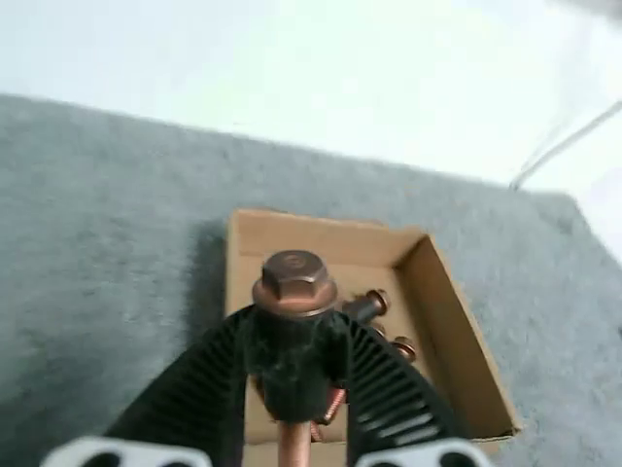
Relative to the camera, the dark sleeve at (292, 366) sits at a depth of 0.114m.
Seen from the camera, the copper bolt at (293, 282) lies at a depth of 0.106m.
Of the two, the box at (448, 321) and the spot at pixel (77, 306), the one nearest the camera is the spot at pixel (77, 306).
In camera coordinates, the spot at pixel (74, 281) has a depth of 0.270m.
